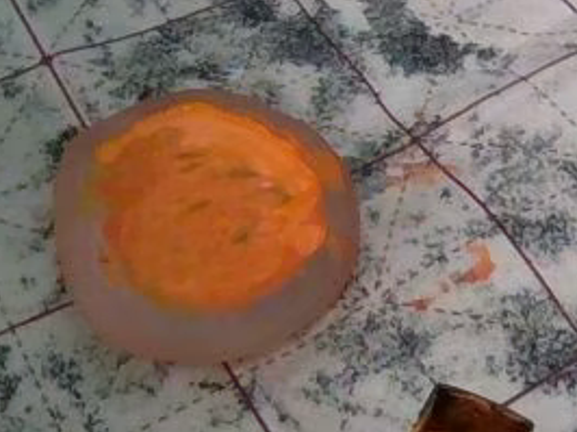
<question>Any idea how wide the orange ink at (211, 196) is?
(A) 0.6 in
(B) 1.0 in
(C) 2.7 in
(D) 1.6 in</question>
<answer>C</answer>
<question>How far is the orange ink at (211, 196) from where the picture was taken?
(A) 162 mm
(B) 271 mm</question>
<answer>B</answer>
